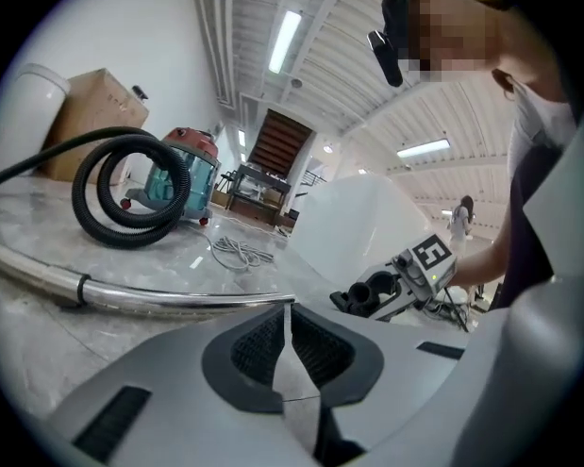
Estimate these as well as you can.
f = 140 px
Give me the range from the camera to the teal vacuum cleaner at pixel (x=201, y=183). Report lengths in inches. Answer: That's 22.1 inches.
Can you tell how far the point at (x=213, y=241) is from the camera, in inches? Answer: Looks like 21.5 inches.
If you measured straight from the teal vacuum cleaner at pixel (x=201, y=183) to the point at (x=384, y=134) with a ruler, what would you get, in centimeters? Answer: roughly 377.0 centimeters
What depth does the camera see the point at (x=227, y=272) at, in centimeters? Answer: It's about 35.9 centimeters away.
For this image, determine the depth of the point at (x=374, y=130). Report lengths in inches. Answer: Somewhere near 101.6 inches.
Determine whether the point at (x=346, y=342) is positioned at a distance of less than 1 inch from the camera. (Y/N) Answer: N
